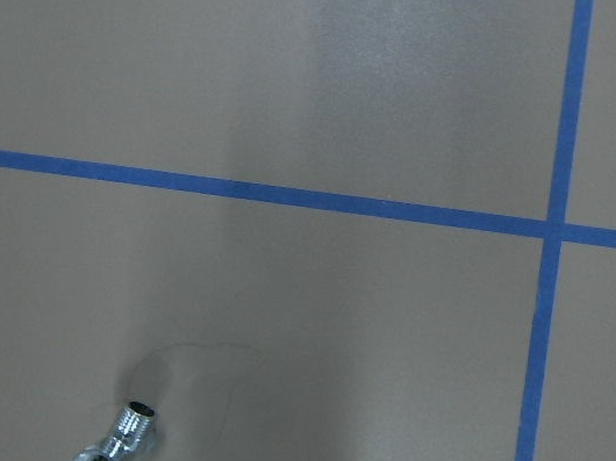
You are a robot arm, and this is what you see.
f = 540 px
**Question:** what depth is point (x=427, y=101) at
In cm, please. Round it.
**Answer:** approximately 31 centimetres

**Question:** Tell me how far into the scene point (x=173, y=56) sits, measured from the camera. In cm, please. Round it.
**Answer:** approximately 33 centimetres

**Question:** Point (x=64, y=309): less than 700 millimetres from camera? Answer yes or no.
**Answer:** yes

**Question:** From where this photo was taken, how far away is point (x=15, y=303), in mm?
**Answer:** approximately 326 millimetres

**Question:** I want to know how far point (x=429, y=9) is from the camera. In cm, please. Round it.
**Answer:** approximately 32 centimetres

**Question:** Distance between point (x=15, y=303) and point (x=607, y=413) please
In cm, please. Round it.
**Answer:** approximately 35 centimetres

